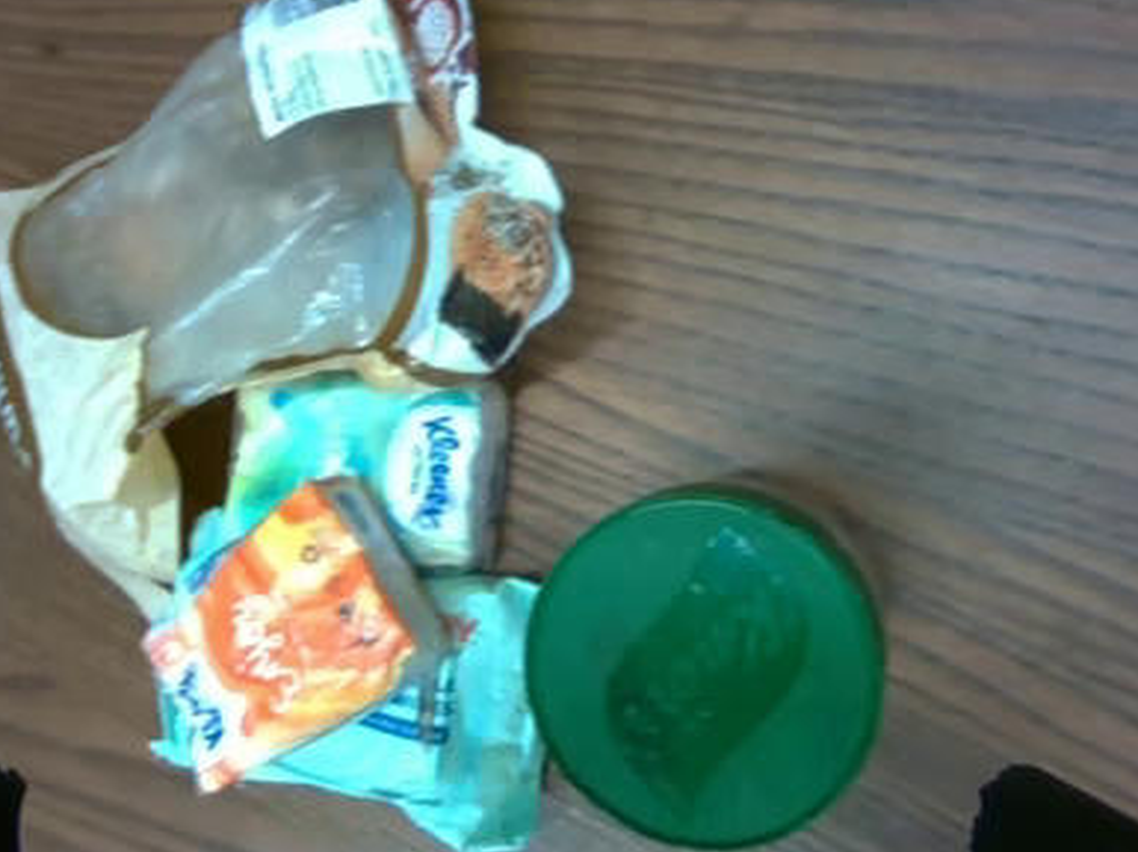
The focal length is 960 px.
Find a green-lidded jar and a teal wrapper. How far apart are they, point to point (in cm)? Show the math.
Green-lidded jar: at (707, 667), depth ≈ 17.3 cm
Teal wrapper: at (468, 755), depth ≈ 25.1 cm
Gap in the image plane ≈ 6.2 cm
Depth gap = 25.1 − 17.3 = 7.8 cm
Total distance = √(gap in the image plane² + depth gap²) = √(6.2² + 7.8²) = 10.0 cm
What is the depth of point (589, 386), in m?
0.266
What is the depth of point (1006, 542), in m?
0.231
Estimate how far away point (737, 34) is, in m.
0.253
